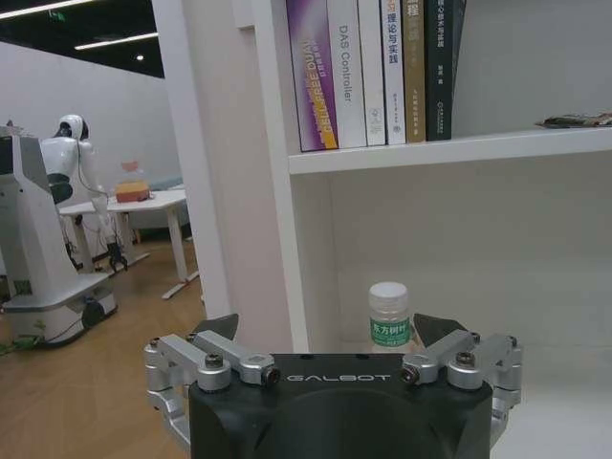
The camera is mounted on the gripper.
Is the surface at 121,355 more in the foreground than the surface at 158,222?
Yep.
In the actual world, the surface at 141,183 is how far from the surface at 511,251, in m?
~3.00 m
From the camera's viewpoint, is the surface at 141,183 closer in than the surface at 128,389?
Nope.
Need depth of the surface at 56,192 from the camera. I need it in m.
2.33 m from the camera.
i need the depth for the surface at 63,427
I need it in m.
Roughly 1.61 m.
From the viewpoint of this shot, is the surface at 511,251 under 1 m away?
Yep.
